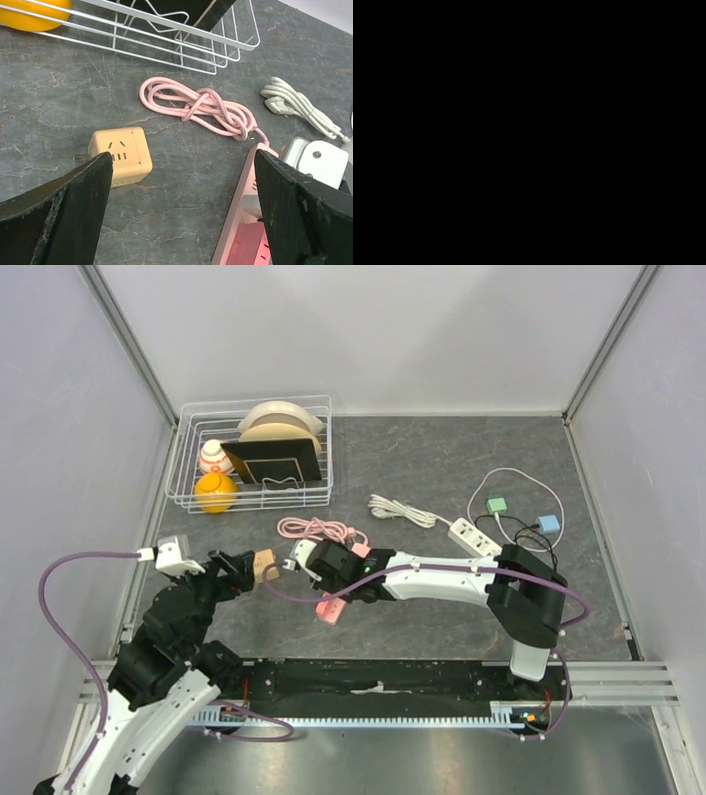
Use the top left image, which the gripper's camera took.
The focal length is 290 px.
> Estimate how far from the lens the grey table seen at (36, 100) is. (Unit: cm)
35.9 cm
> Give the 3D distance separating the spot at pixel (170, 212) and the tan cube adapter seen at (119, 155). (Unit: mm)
109 mm
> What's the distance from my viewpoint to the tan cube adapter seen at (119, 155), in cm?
31.4 cm
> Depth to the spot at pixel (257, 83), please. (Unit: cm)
54.0 cm
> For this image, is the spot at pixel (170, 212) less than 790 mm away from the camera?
yep
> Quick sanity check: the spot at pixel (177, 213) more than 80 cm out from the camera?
nope
